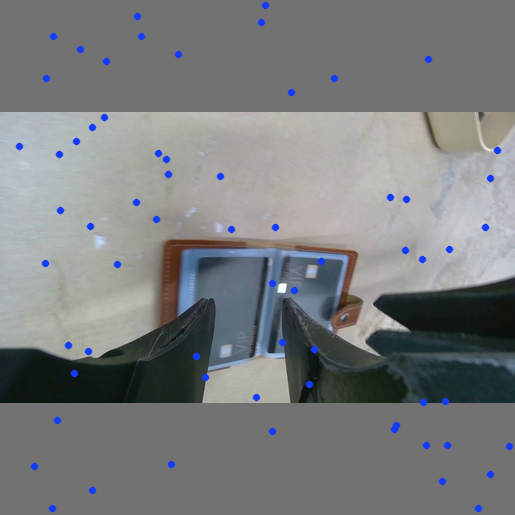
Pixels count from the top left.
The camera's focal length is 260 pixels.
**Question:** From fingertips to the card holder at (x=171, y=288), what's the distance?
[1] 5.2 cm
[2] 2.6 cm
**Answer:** 1

